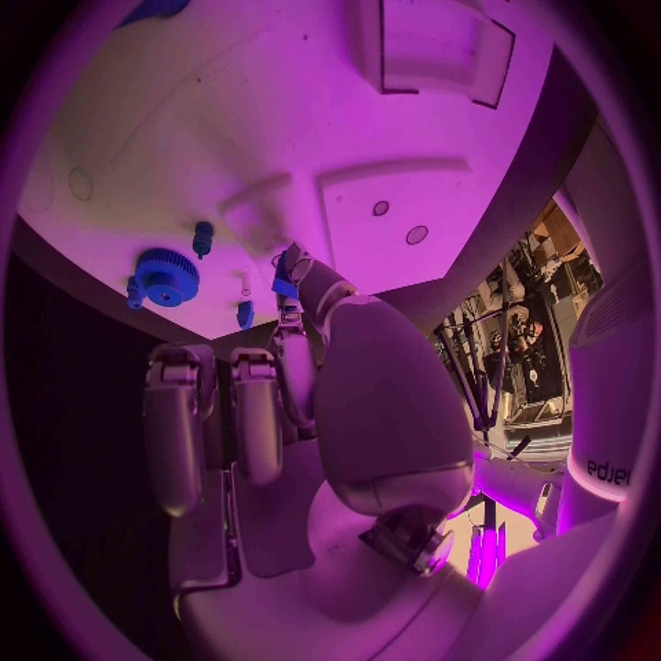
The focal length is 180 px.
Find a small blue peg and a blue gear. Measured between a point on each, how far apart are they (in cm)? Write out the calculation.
Small blue peg: at (203, 237), depth ≈ 10.6 cm
Blue gear: at (165, 276), depth ≈ 11.8 cm
Offset in the image plane ≈ 5.1 cm
Depth offset = 11.8 - 10.6 = 1.2 cm
Straight-line distance = √(offset in the image plane² + depth offset²) = √(5.1² + 1.2²) = 5.2 cm
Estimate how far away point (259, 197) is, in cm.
9.9
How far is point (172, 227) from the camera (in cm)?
10.0
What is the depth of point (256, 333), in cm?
30.6
